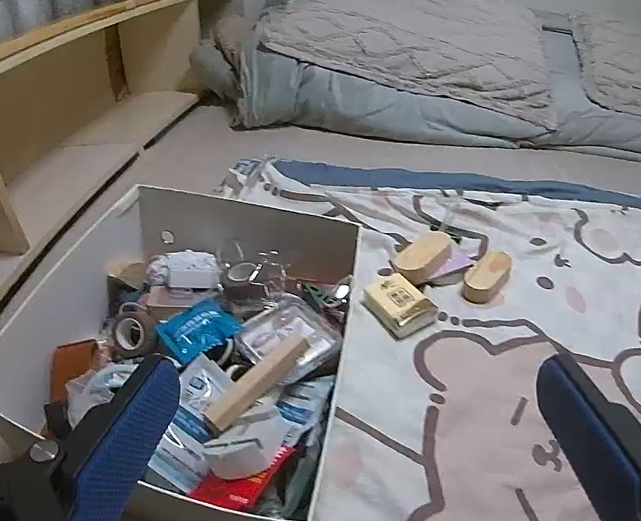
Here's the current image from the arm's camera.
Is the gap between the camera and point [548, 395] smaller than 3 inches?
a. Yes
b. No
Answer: b
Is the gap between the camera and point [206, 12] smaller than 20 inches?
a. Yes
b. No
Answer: b
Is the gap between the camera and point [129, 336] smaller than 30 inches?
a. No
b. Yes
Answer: b
